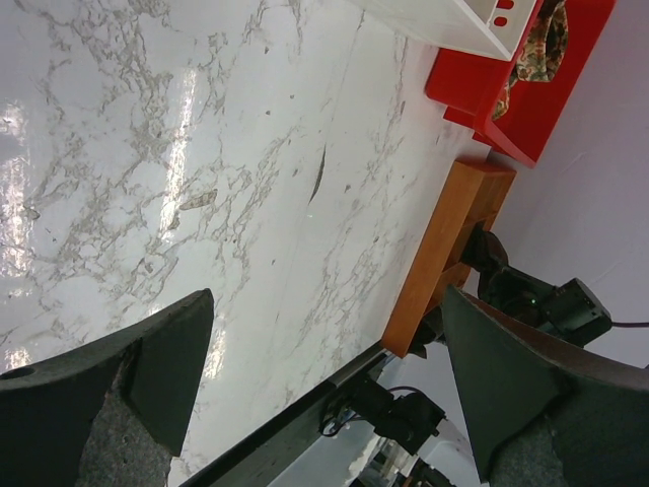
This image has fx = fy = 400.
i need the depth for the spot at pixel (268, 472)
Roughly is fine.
Maybe 55 centimeters.
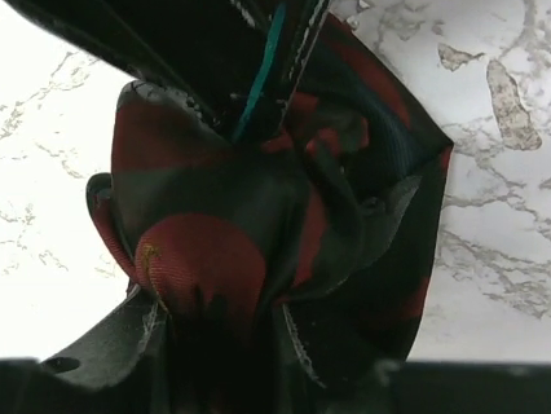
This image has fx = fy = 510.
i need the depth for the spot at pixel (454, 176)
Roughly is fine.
Maybe 15 centimeters.
